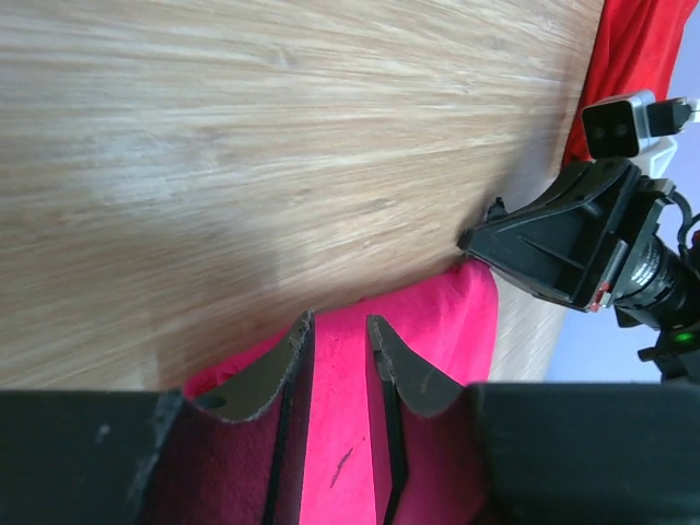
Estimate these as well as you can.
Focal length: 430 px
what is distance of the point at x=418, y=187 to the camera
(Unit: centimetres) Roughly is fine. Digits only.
21
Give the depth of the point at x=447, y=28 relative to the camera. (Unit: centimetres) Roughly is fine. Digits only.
19
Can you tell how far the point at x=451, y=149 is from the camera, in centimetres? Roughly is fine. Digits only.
22
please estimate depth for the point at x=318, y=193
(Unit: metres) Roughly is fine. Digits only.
0.16
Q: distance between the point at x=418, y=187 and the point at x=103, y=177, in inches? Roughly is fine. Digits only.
6
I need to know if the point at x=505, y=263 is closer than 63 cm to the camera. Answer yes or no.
yes
